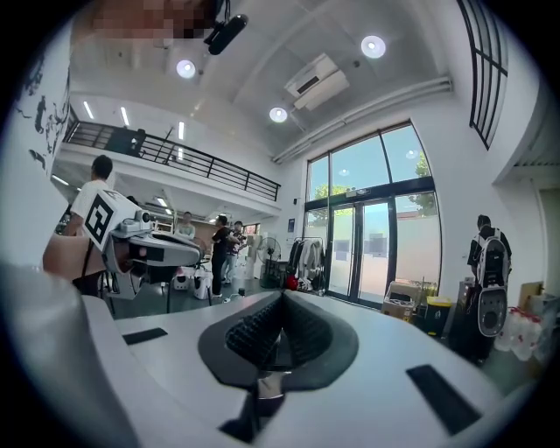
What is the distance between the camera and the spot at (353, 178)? 371 centimetres
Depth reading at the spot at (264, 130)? 542 centimetres
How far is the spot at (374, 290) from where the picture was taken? 274 centimetres
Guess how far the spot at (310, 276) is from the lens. 391 centimetres
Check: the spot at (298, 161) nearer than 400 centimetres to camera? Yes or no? no
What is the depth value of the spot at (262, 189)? 559 centimetres
